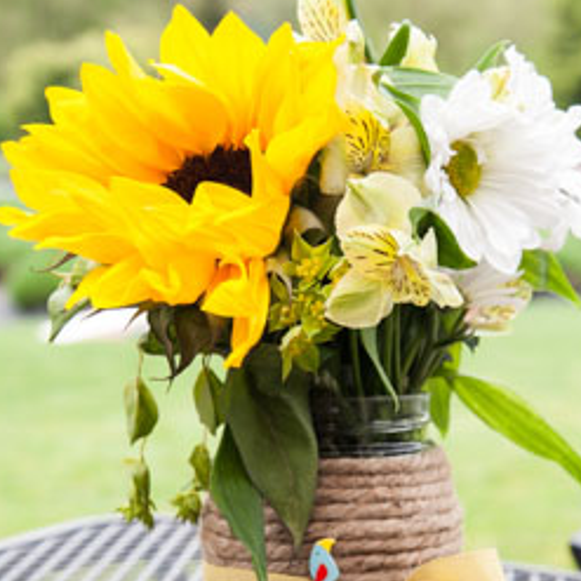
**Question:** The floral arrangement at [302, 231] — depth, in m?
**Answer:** 0.731 m

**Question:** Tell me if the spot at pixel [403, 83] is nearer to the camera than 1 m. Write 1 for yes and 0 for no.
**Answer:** 1

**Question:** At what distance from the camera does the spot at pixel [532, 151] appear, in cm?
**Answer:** 73.3 cm

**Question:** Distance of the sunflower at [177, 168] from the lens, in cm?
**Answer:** 73.5 cm

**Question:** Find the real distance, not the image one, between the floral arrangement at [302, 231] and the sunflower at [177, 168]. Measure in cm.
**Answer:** 4.9 cm

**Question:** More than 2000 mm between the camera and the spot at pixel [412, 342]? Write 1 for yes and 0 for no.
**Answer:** 0

